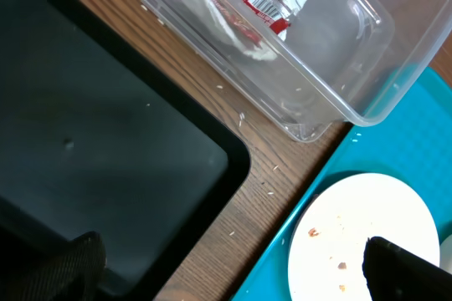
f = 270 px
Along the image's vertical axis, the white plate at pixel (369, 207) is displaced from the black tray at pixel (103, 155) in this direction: down.
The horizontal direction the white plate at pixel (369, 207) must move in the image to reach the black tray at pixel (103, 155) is left.
